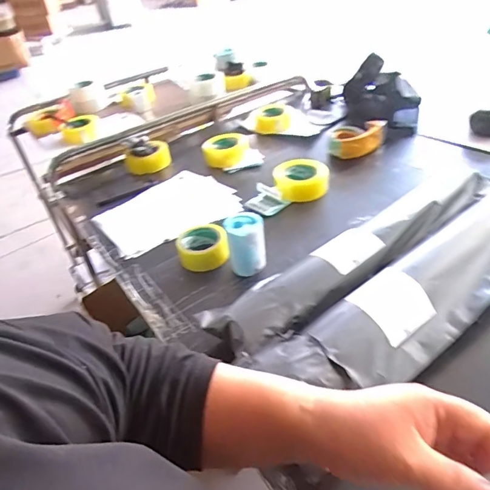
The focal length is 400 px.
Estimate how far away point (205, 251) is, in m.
0.838
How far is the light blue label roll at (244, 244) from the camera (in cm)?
79.9
